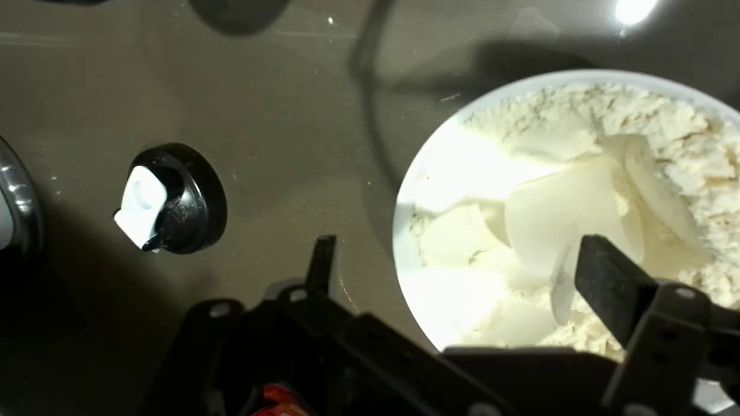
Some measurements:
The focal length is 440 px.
What's the depth of the whey @ (728, 197) in this frame?
(1) 25.7 cm (2) 15.3 cm
-> 2
Based on this photo, what's the distance between the point at (721, 223) and the whey @ (728, 197)?
-> 1.0 cm
please estimate depth for the scoop @ (565, 203)
(1) 19.8 cm (2) 30.1 cm
-> 1
What distance separates the point at (509, 308) from the camera?
(1) 48.4 cm (2) 22.9 cm
-> 2
Estimate the camera's range to the point at (582, 314).
(1) 13.7 cm (2) 21.2 cm
-> 2
how far is it the bowl @ (404, 233) to the scoop @ (565, 203)
(1) 22.8 cm (2) 7.5 cm (3) 13.0 cm
-> 2
